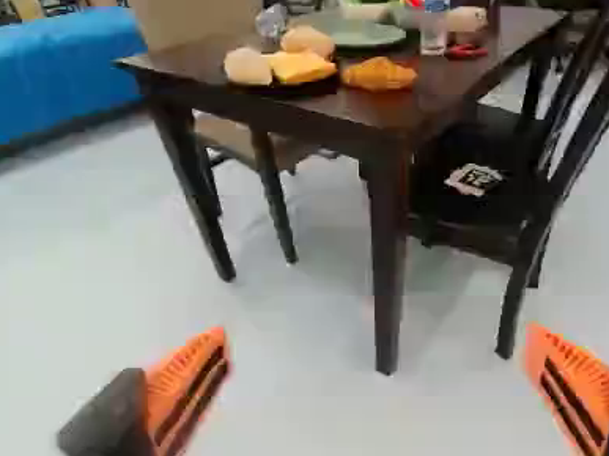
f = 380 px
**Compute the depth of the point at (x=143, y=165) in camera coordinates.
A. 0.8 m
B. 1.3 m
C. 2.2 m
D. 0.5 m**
C. 2.2 m

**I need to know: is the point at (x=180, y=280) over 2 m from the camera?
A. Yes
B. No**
B. No

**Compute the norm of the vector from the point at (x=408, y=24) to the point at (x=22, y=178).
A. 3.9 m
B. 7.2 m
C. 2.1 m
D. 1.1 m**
C. 2.1 m

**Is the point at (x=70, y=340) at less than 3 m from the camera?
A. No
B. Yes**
B. Yes

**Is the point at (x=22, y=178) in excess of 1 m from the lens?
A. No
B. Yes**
B. Yes

